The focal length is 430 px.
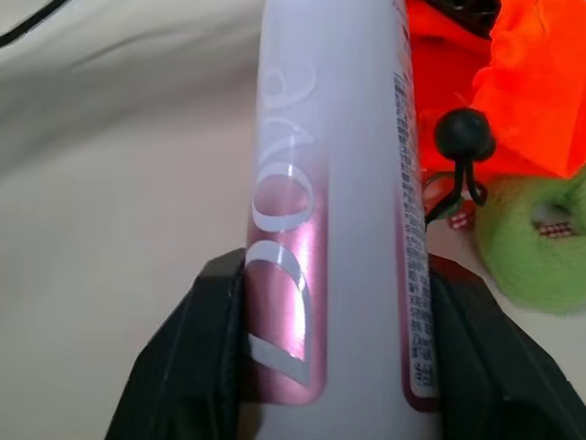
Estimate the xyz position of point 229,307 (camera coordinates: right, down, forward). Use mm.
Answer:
(-10, 14, 69)

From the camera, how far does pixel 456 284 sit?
0.073m

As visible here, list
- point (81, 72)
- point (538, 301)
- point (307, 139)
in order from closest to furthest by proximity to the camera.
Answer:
point (307, 139) → point (538, 301) → point (81, 72)

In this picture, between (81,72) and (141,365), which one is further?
(81,72)

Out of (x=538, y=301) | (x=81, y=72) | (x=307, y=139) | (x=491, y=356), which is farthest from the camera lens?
(x=81, y=72)

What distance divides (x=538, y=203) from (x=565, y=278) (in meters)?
0.034

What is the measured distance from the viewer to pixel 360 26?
0.301ft

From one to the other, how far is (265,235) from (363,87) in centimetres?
3.5

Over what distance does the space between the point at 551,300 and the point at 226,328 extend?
0.149 meters

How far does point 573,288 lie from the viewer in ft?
0.551

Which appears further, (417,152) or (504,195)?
(504,195)

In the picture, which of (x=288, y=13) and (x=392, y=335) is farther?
(x=288, y=13)

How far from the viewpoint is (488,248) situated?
0.177 m

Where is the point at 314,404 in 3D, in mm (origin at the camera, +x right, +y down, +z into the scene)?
(3, 28, 65)

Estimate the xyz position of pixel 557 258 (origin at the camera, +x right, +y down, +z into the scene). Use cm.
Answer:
(10.3, 1.5, 16.9)

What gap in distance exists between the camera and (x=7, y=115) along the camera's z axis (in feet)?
0.674

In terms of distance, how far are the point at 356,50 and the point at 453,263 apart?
4.7 cm

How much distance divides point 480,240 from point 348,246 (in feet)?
0.422

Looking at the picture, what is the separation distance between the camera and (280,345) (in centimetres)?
6.9

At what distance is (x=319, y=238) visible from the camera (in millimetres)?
73

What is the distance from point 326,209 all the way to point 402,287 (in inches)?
0.71

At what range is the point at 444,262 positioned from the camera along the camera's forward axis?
0.080 meters

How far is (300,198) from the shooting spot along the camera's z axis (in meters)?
0.077
